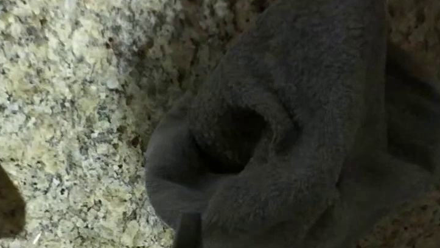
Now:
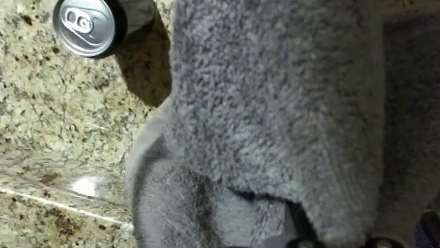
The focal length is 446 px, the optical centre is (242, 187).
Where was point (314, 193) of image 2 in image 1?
moved
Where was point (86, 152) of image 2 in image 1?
out of view
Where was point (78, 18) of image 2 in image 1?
out of view
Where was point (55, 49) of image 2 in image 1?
out of view
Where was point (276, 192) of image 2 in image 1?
moved
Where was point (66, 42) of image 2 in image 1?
out of view
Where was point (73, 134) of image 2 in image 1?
out of view
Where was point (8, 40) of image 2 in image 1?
out of view
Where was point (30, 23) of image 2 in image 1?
out of view
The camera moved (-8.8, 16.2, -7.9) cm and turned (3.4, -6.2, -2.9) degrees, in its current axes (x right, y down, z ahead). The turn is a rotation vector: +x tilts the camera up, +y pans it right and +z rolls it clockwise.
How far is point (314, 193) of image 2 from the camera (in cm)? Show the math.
Same point in image 1: it moved, so can't triangulate
Estimated depth ≈ 14.3 cm
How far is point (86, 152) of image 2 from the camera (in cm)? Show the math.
Same point in image 1: out of view, so can't triangulate
Estimated depth ≈ 56.6 cm
